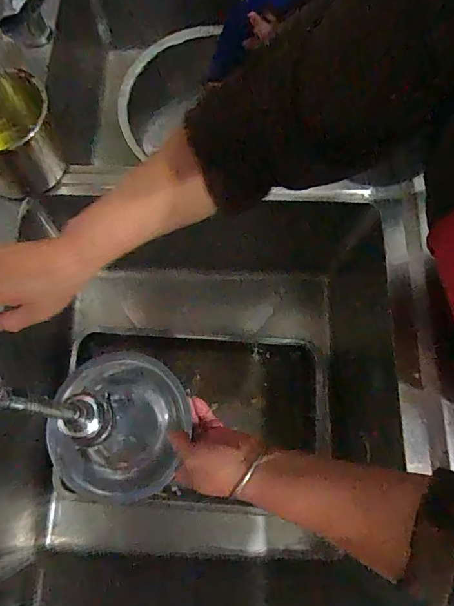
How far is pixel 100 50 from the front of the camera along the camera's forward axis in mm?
919

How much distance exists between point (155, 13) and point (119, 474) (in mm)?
901

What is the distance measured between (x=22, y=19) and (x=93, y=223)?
43.1 centimetres

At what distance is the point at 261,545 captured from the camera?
2.035 ft

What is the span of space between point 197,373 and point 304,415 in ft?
0.652

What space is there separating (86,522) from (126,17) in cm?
96.1

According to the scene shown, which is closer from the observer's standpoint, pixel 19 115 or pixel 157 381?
pixel 157 381

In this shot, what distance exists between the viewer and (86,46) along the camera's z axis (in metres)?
0.900

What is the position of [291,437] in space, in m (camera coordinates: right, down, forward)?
(0.107, 0.230, 0.674)

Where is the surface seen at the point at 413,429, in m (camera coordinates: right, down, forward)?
(0.216, 0.152, 0.480)

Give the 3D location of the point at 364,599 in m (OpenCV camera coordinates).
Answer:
(0.155, 0.340, 0.447)

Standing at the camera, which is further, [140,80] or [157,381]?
[140,80]

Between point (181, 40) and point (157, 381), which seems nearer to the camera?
point (157, 381)

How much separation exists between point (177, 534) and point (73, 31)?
97.7 cm

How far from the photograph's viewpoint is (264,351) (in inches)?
28.86

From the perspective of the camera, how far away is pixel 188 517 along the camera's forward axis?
0.665m

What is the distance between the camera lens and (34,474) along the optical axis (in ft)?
1.825

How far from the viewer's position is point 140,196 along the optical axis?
38.9cm

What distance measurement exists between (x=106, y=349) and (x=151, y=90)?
563mm

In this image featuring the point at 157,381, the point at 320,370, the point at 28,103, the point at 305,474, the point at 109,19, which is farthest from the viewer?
the point at 109,19

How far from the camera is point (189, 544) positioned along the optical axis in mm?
632

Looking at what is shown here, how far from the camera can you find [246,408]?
705mm

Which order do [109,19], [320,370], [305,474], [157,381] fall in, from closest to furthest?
[305,474] < [157,381] < [320,370] < [109,19]
